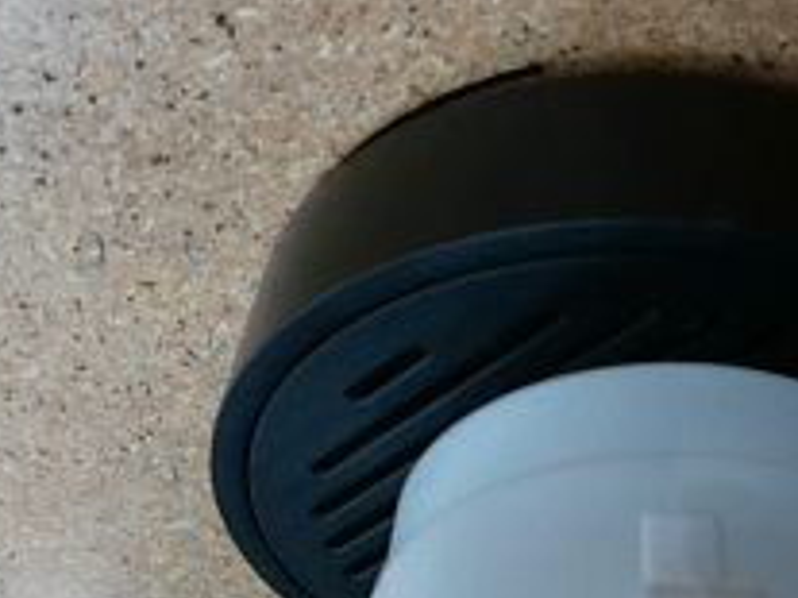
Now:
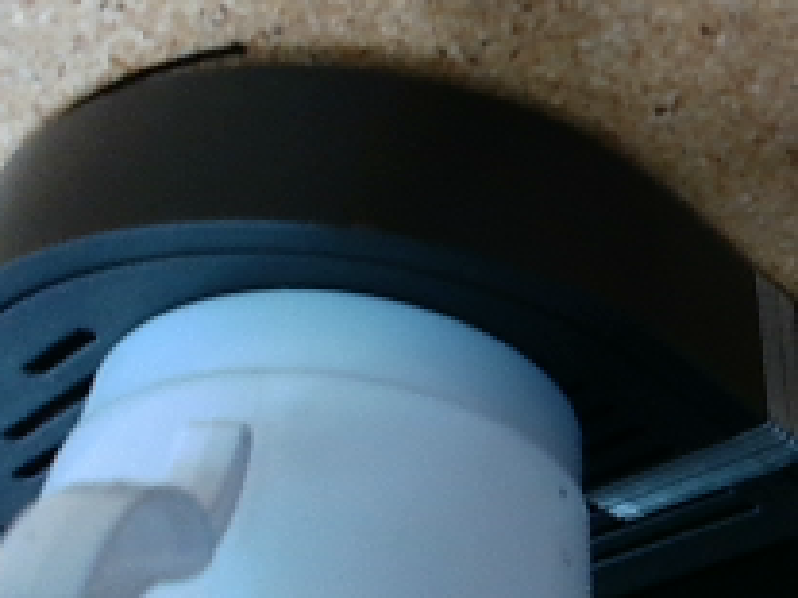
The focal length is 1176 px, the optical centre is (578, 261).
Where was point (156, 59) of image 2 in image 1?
[453, 86]
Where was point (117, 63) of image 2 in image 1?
[416, 92]
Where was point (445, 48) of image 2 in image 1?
[741, 54]
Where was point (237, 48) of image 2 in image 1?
[534, 68]
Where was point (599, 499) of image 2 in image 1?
out of view
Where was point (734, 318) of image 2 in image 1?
out of view
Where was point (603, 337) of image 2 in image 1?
out of view
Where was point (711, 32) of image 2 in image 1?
out of view
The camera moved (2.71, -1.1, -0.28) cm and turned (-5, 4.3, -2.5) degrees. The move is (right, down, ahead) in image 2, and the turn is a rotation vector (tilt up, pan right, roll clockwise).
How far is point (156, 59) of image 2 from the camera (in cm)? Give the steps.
In image 1: (453, 86)
Lens distortion: small
Without the rotation = (453, 86) rotated by (5, -4.3, 2.5) degrees = (370, -31)
Shift in x = 370 - 156 = 214 px
Pixels from centre = 370 - 578 = -208 px
Depth = (focal length * move right - pixels from centre * move ahead) / shift = (1176 * 2.71 - (-208) * (-0.28)) / 214 = (3186.96 - 58.24) / 214 = 3128.72 / 214 = 14.6 cm
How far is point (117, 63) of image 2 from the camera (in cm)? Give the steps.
In image 1: (416, 92)
Lens distortion: small
Without the rotation = (416, 92) rotated by (5, -4.3, 2.5) degrees = (331, -26)
Shift in x = 331 - 117 = 214 px
Pixels from centre = 331 - 578 = -247 px
Depth = (focal length * move right - pixels from centre * move ahead) / shift = (1176 * 2.71 - (-247) * (-0.28)) / 214 = (3186.96 - 69.16) / 214 = 3117.8 / 214 = 14.6 cm
